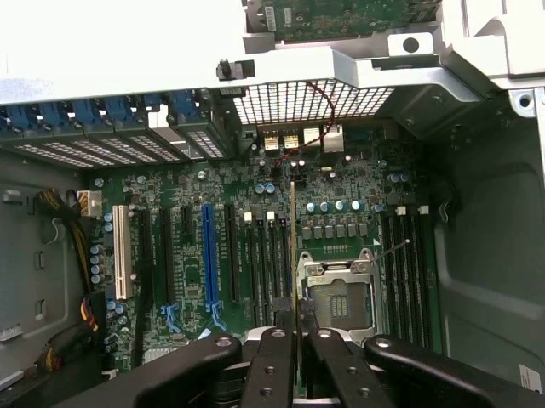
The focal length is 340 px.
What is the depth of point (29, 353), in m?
0.246
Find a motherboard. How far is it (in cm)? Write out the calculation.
Location: (193, 259)
Endpoints: (92, 258), (431, 236)
Apparent span = √((431 − 92)² + (258 − 236)²) = 340 px
Real span ≈ 32.0 cm
Distance from the camera = focal length × real span ÷ apparent span = 340 × 32.0 ÷ 340 = 32.0 cm
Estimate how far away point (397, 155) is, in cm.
32.0
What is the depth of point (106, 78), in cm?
17.4
